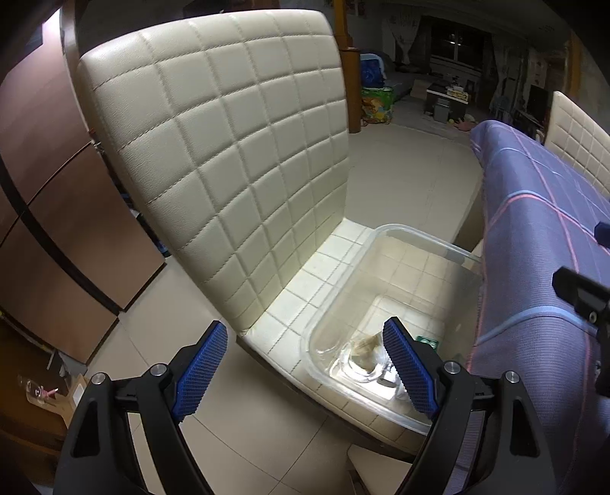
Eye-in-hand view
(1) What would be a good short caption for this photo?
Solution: A robot gripper reaches toward a clear plastic bin resting on a padded chair beside a cloth-covered table.
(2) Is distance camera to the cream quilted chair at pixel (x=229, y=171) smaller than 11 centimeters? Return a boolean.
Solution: False
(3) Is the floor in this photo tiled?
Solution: Yes, the floor is covered with light-coloured tiles.
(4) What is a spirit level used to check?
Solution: Whether a surface is level or plumb.
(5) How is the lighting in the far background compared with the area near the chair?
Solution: The far background is darker.
